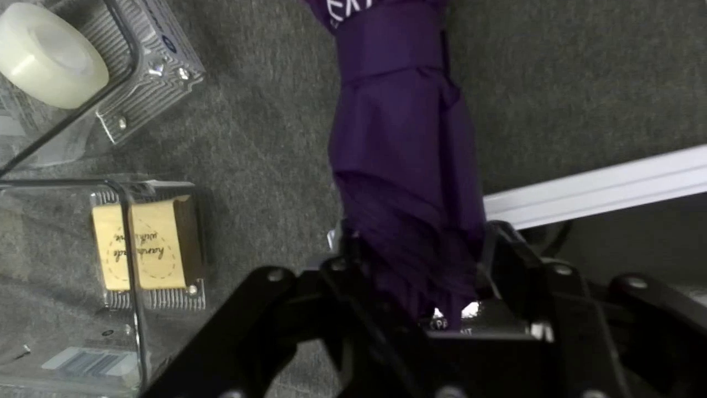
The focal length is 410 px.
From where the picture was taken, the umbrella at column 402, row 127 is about 150 mm away.
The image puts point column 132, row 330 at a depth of 251 mm.
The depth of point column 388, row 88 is 151 mm.
